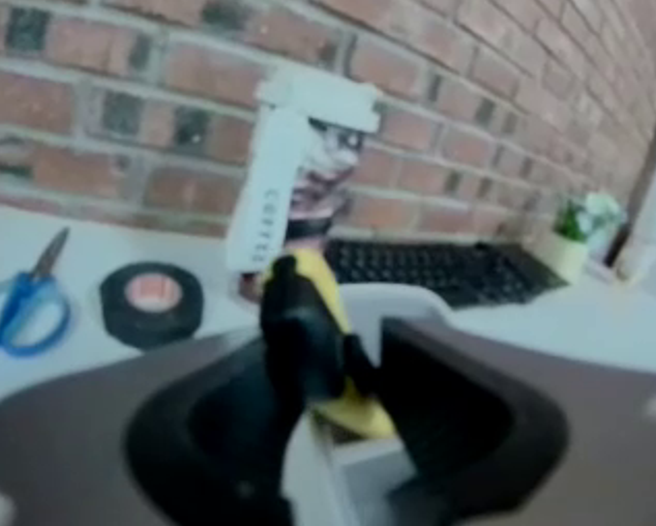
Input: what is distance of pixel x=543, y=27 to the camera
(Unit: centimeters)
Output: About 33.8cm
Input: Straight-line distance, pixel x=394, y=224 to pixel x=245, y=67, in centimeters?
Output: About 28.2cm
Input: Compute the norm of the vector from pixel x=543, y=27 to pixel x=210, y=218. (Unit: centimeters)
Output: About 56.7cm
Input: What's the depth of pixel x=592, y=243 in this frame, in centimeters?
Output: About 41.8cm
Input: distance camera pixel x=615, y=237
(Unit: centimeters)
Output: About 101.0cm
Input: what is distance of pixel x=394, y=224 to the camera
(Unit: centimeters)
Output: About 42.8cm
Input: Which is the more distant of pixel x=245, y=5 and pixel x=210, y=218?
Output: Pixel x=210, y=218
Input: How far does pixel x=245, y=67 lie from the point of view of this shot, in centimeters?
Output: About 24.2cm
